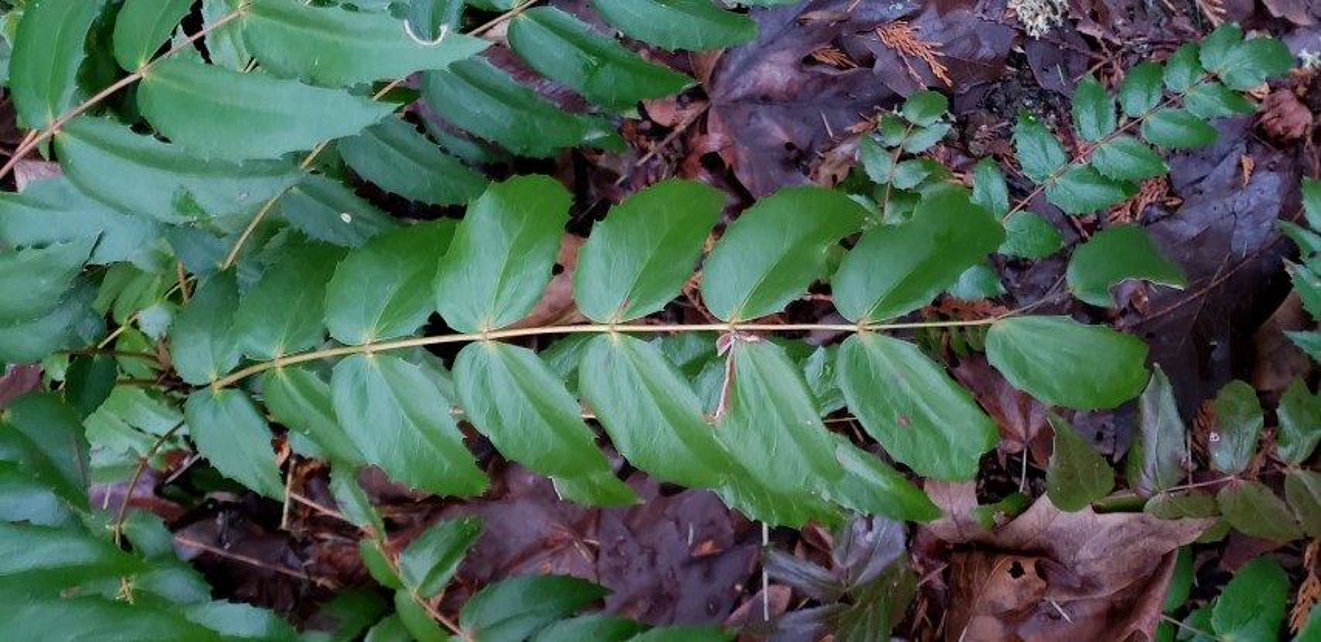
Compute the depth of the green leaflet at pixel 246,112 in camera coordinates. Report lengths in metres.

Roughly 0.344 m.

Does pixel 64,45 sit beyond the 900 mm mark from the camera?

No.

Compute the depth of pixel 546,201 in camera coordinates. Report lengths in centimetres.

Roughly 36.4 cm.

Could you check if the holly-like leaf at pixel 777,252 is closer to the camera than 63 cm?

Yes.

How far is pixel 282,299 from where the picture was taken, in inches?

Roughly 16.4 in.

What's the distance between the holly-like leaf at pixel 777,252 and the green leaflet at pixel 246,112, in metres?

Roughly 0.161 m.

